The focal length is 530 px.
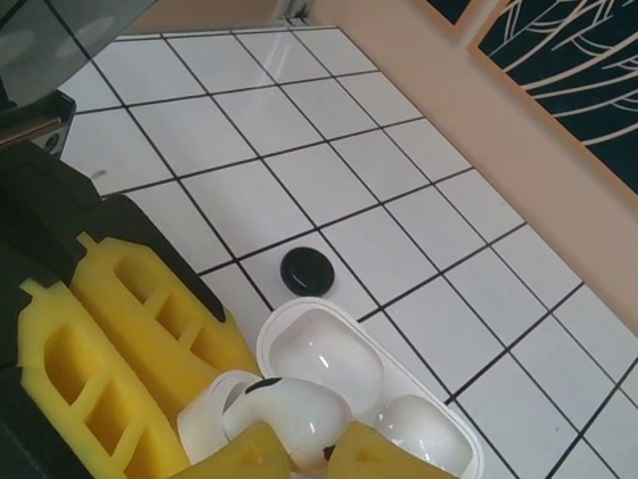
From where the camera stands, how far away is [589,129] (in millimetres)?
611

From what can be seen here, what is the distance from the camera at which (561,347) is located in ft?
1.827

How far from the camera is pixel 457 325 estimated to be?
1.684 ft

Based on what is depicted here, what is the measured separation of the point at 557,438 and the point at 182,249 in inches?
14.77

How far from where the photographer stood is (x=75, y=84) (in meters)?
0.502

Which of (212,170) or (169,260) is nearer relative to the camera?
(169,260)

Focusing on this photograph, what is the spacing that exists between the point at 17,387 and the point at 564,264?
67.8 centimetres

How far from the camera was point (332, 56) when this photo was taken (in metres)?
0.746

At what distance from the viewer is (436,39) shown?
2.320 feet

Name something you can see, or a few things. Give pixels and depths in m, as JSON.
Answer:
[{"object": "white earbud", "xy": [277, 411], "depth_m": 0.089}]

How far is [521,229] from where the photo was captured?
2.186ft

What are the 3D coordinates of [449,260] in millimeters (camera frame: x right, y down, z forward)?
(140, 23, 570)

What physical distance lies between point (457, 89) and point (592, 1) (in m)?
0.176

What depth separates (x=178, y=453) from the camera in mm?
96

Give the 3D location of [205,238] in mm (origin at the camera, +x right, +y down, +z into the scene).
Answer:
(-98, 0, 452)

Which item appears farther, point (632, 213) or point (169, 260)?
point (632, 213)

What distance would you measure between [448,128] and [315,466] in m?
0.698

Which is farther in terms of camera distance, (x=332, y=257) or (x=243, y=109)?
(x=243, y=109)
